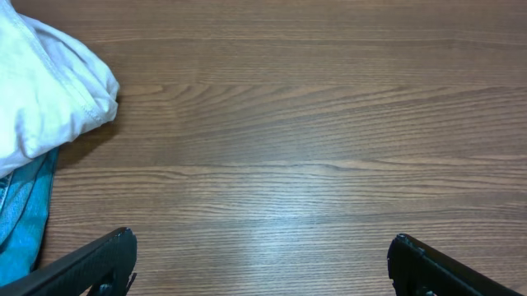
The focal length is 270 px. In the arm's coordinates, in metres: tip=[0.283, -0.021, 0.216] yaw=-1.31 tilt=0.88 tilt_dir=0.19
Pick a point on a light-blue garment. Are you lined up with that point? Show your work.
Light-blue garment: at (26, 185)
Going straight down, the gripper lands at: (244, 259)
Gap right in the image ≈ -0.240 m
Gap up in the image ≈ 0.070 m
Image right, in the arm's axes = (cos(yaw), sin(yaw)) = (cos(-1.31), sin(-1.31)) = (0.258, -0.966)
Image up, in the arm's axes = (-sin(yaw), cos(yaw)) = (0.966, 0.258)
Move = gap right · image right + gap up · image up = -0.240 · (0.258, -0.966) + 0.070 · (0.966, 0.258) = (0.006, 0.250) m
Goal = tip + move = (0.283, -0.021) + (0.006, 0.250) = (0.289, 0.229) m
Length of the move = √(0.006² + 0.250²) = 0.250 m
Lined up (within 0.02 m)? 0.250 ≥ 0.02, so no
